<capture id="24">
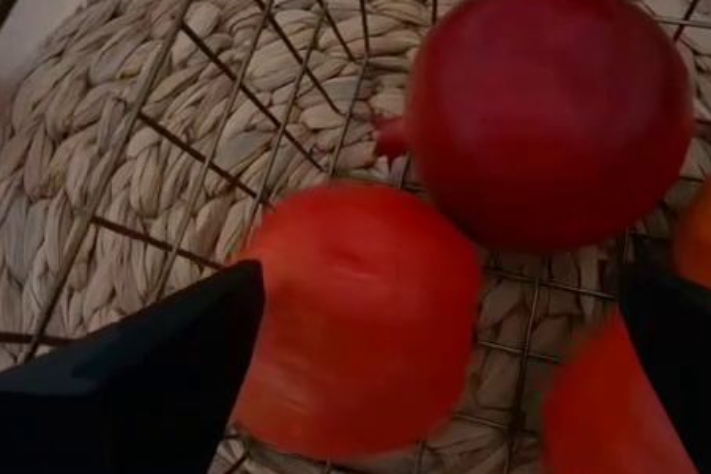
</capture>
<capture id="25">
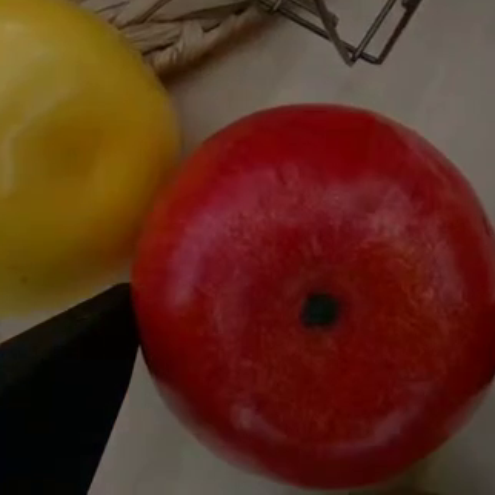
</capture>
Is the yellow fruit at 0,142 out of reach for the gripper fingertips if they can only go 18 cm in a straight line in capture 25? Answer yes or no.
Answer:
No.
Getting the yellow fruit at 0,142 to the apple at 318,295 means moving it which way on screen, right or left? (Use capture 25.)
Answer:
Right.
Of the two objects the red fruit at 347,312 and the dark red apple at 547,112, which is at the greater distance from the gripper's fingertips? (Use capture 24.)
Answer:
The dark red apple.
